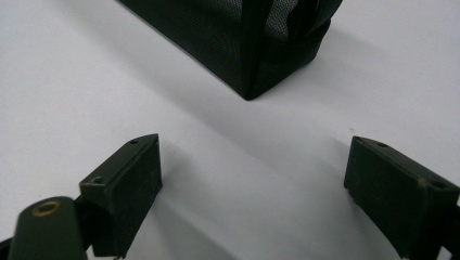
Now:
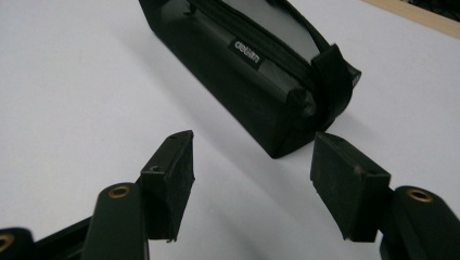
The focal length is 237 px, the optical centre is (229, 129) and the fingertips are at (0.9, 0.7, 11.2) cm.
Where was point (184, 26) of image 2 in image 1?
out of view
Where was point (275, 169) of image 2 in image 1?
[252, 116]
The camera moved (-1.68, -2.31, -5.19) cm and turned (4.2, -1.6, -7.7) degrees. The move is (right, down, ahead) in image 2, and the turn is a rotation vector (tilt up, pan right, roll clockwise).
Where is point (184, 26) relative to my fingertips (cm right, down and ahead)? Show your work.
Match in image 1: out of view, so can't triangulate
Estimated depth ~ 18.6 cm
Right of the camera = (x - centre x) * depth / focal length = (184 - 229) * 18.6 / 237 = -3.5 cm
Down from the camera = (y - centre y) * depth / focal length = (26 - 129) * 18.6 / 237 = -8.1 cm
Offset = (right, down, depth) - fingertips = (-3.5, -8.1, 18.6) - (0.9, 0.7, 11.2) = (-4.4, -8.8, 7.4) cm
Would closing now pinch that exact spot? no
